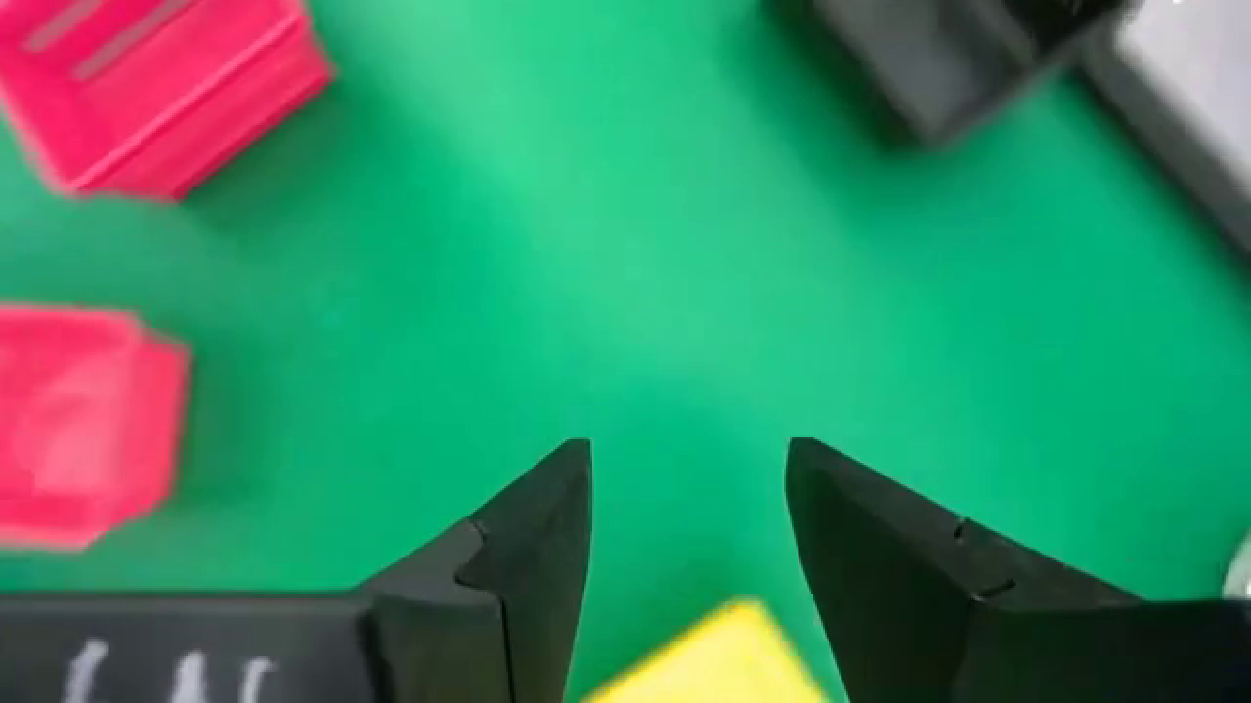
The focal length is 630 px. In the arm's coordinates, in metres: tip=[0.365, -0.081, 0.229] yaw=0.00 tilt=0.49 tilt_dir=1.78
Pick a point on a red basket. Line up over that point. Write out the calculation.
Red basket: at (149, 84)
Where the gripper would land: (694, 442)
Offset right in the picture ~ -0.314 m
Offset up in the picture ~ 0.207 m
Picture right, in the arm's axes = (cos(yaw), sin(yaw)) = (cos(0.00), sin(0.00)) = (1.000, 0.000)
Picture up, in the arm's axes = (-sin(yaw), cos(yaw)) = (0.000, 1.000)
Move = offset right * picture right + offset up * picture up = -0.314 * (1.000, 0.000) + 0.207 * (0.000, 1.000) = (-0.314, 0.207) m
Target = tip + move = (0.365, -0.081) + (-0.314, 0.207) = (0.051, 0.126) m
Length of the move = sqrt((-0.314)**2 + 0.207**2) = 0.376 m
Lined up before the move (within 0.02 m)? 0.376 >= 0.02, so no
